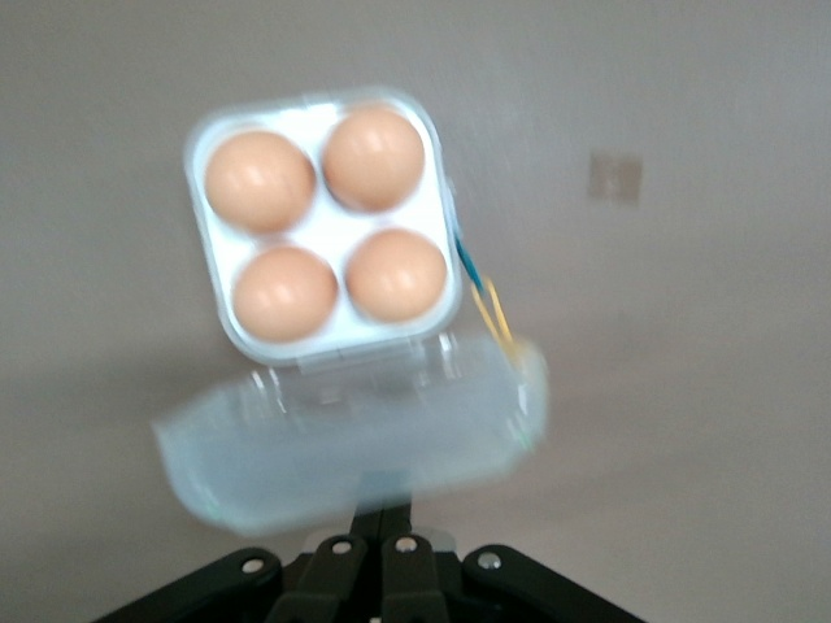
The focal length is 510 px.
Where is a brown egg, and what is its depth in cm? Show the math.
Location: (257, 175)
Edge pixels: (205, 181), (314, 181)
Size in pixels = 314 - 205 = 109 px
True size ≈ 4.0 cm
Depth = focal length · true size / size in pixels = 510 · 4.0 / 109 = 18.7 cm
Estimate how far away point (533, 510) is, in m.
0.274
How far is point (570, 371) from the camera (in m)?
0.267
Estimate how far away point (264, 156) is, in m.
0.184
